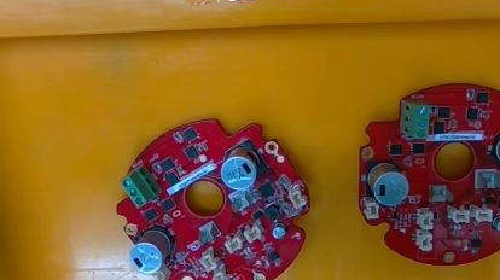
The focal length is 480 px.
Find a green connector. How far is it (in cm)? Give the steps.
Location: (139, 187)
Opposite edges: (132, 173), (150, 201)
Apparent span = sqrt((150 - 132)^2 + (201 - 173)^2) = 33 px
Real span: about 1.6 cm
Distance = focal length * real span / apparent span = 480 * 1.6 / 33 = 23.3 cm
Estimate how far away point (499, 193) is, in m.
0.229
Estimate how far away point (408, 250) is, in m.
0.235
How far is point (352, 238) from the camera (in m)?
0.249
